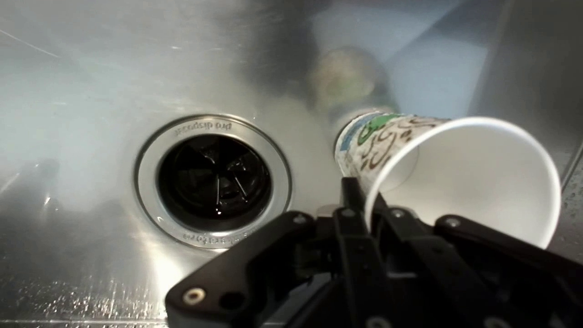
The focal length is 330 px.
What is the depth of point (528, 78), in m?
0.240
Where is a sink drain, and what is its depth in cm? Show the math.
Position in the image: (213, 174)
Endpoints: (152, 217), (269, 139)
Apparent size = √((269 − 152)² + (217 − 139)²) = 141 px
Physical size ≈ 11.2 cm
Distance = focal length × physical size ÷ apparent size = 330 × 11.2 ÷ 141 = 26.2 cm
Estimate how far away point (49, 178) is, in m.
0.239
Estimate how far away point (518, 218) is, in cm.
16.0
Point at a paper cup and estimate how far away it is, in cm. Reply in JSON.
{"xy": [466, 166], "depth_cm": 18.4}
